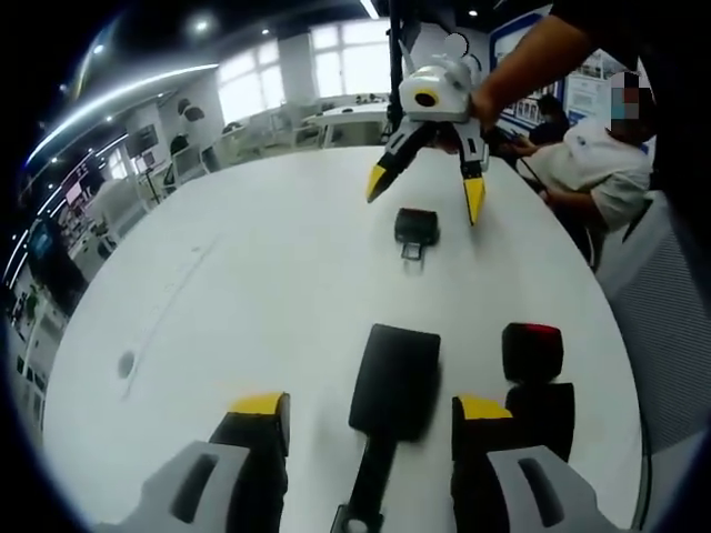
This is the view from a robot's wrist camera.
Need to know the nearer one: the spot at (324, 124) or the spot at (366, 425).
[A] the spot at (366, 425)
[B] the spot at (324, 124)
A
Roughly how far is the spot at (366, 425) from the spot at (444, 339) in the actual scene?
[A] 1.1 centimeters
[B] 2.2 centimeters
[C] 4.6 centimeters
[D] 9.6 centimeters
D
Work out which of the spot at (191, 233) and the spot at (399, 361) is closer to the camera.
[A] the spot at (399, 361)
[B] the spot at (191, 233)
A
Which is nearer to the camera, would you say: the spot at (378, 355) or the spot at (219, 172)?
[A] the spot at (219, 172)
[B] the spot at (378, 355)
B
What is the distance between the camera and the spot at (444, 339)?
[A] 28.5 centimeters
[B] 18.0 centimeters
B
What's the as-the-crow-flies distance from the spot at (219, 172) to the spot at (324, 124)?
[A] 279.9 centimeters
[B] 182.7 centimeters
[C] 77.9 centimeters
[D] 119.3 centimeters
D
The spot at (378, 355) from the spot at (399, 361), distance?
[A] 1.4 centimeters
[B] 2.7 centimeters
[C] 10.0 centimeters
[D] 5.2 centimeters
A
